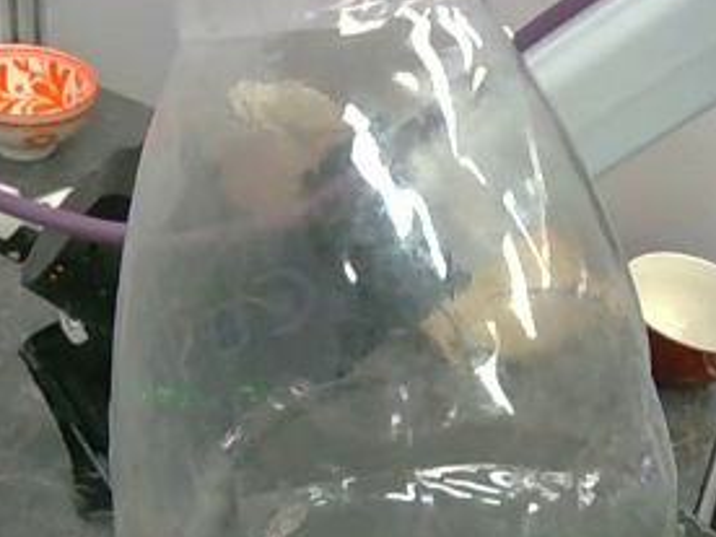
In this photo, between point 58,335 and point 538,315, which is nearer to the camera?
point 538,315

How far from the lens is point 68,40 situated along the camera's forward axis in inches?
40.34

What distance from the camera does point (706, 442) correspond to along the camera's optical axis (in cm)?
70.7

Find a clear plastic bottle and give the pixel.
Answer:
(382, 408)

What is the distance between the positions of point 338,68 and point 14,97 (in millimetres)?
854

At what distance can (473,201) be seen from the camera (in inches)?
3.21

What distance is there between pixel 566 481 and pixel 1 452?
57.8cm

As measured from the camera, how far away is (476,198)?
0.082 meters

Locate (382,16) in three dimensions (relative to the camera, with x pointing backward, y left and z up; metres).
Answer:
(-0.082, -0.002, 0.019)

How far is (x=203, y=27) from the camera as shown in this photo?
0.086 metres

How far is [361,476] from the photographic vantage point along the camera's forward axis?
7.7cm

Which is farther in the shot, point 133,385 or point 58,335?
point 58,335

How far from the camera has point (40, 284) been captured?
39.8cm

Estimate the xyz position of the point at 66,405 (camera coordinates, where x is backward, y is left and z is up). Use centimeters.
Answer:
(-49.4, 13.8, -6.6)

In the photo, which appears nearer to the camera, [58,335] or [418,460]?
[418,460]

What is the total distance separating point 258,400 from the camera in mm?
80

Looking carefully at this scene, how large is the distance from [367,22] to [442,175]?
0.043 ft
